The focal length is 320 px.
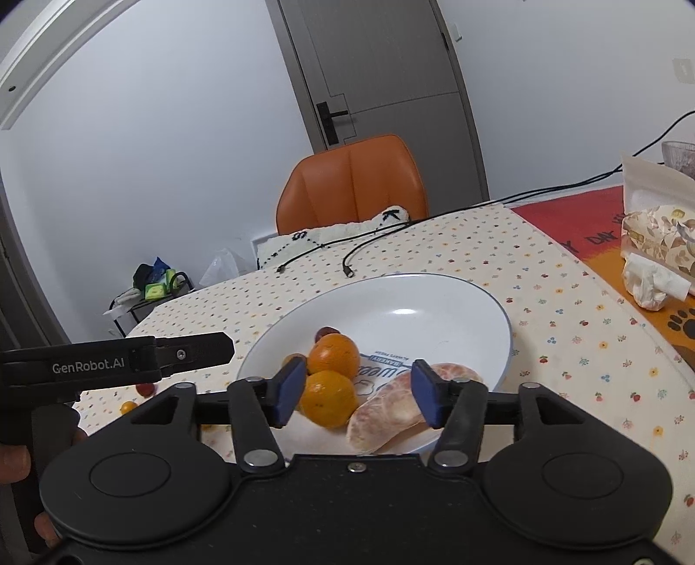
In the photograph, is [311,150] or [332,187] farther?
[311,150]

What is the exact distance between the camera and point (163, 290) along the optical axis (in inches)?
67.34

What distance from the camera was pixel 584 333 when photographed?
0.707 ft

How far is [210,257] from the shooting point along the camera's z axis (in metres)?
1.871

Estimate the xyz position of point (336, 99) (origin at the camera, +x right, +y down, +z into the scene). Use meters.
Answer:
(-0.109, -0.988, 1.508)

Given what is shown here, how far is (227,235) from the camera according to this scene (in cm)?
182.1

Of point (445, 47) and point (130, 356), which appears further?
point (445, 47)

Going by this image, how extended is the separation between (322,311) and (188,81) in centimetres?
186.3

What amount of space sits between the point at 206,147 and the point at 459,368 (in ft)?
6.129

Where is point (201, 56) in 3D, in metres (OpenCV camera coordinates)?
(-0.882, -1.306, 1.335)

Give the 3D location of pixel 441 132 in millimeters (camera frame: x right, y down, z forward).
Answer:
(462, -847, 1597)

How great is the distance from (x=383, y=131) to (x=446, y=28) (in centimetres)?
74.2

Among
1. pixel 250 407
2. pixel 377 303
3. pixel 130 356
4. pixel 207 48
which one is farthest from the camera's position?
pixel 207 48

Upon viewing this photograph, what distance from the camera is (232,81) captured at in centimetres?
143.0

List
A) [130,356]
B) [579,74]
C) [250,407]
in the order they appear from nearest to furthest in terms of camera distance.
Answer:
[250,407] < [130,356] < [579,74]

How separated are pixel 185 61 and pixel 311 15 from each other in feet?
2.507

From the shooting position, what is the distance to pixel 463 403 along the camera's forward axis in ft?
0.265

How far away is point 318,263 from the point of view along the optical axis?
0.531 m

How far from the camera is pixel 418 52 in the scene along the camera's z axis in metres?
1.394

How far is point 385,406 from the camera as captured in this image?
0.196 m

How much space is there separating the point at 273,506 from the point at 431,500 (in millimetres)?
27

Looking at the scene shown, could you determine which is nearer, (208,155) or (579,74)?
(579,74)

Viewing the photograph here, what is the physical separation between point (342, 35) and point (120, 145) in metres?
1.497
